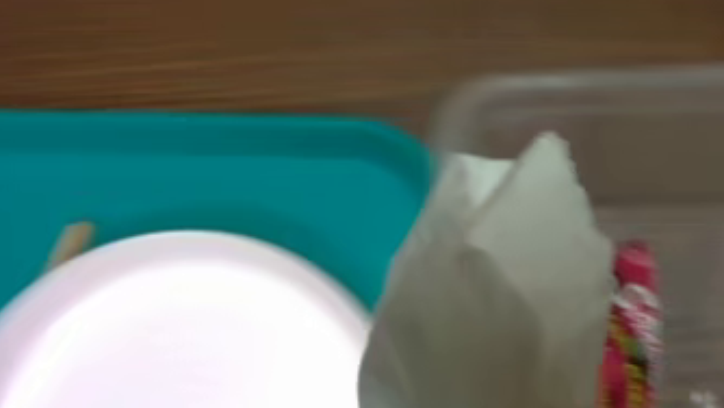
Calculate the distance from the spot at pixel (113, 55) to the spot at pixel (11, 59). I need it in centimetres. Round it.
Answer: 5
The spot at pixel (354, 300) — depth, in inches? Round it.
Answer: 11
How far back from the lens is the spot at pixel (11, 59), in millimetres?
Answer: 352
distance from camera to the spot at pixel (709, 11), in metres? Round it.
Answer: 0.31
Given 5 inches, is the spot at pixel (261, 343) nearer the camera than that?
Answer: No
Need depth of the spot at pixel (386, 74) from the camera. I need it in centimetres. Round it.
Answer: 32
